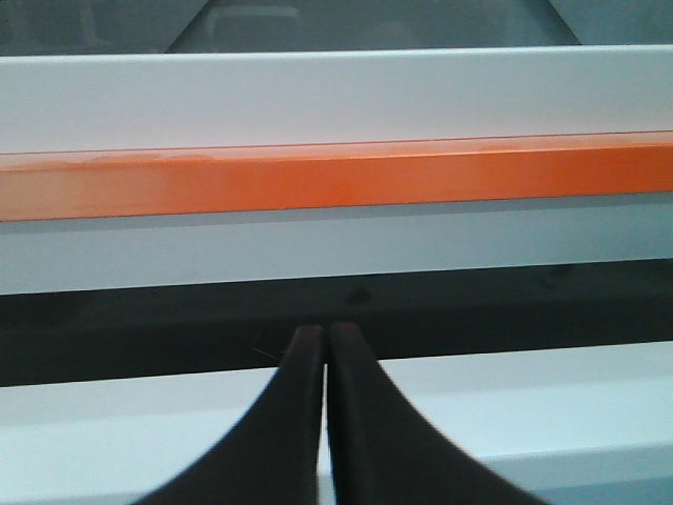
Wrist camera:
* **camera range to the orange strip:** 197mm
